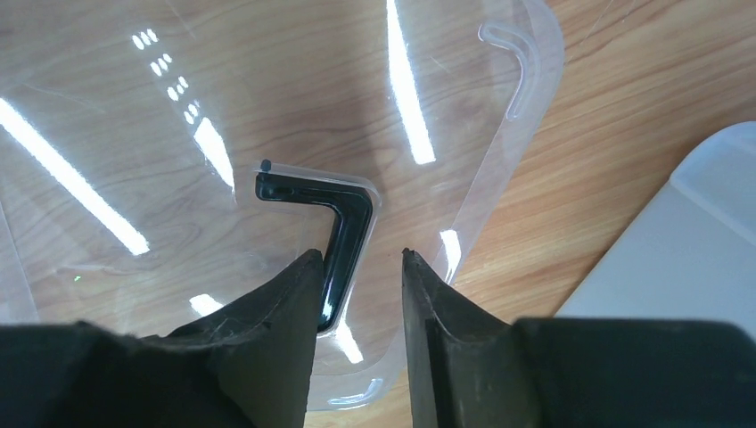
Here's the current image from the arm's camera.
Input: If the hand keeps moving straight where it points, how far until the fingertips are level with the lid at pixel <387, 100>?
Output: 34 millimeters
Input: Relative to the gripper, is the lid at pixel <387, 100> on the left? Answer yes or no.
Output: no
